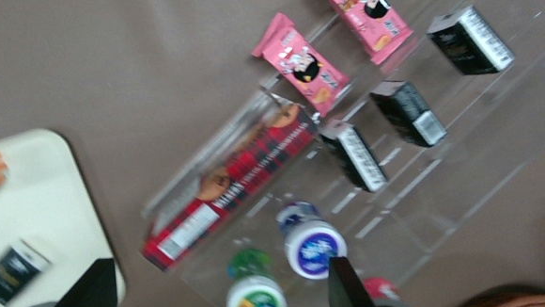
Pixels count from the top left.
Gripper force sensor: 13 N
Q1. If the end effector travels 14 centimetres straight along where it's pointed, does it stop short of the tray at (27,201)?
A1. yes

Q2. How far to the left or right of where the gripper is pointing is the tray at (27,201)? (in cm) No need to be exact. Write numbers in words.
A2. left twenty-nine centimetres

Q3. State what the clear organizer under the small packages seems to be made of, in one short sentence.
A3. It seems to be made of transparent plastic.

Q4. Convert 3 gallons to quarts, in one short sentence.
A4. 3 gallons is equal to 12 quarts.

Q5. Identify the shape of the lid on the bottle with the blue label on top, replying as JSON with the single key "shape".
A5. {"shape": "round"}

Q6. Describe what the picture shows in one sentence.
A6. A clear organizer holding pink packets, small dark boxes, a red cookie package and capped bottles sits on a brownish-grey surface, with part of a white tray at the left.

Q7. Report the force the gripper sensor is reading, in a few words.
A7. 13 N

